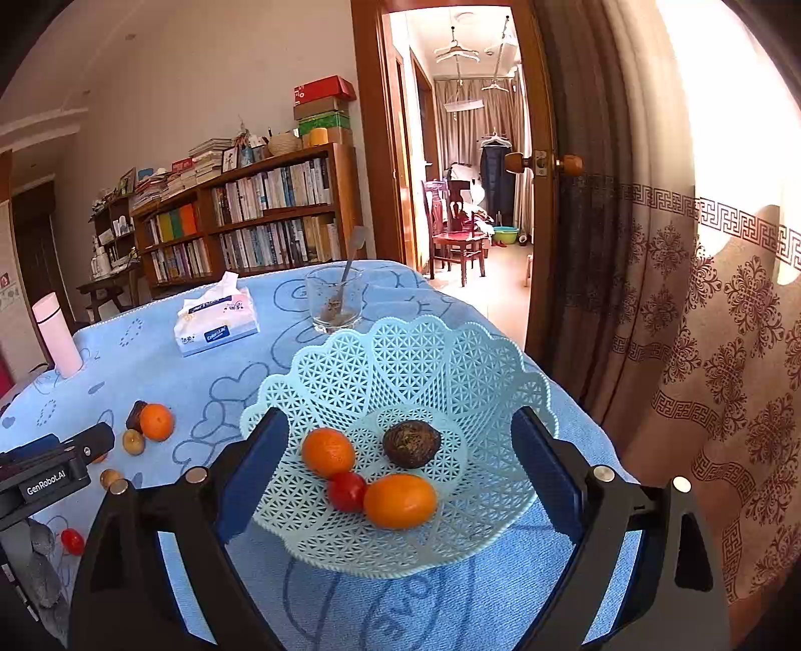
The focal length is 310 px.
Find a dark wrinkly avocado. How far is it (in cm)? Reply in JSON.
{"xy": [413, 443], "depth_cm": 19.8}
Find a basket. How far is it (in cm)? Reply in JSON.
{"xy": [463, 380], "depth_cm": 25.1}
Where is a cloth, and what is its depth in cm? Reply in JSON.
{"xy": [134, 344], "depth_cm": 40.1}
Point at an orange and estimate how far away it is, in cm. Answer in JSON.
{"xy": [401, 500], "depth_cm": 15.6}
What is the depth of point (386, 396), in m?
0.271
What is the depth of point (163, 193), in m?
1.307
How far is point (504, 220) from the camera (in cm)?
425.2
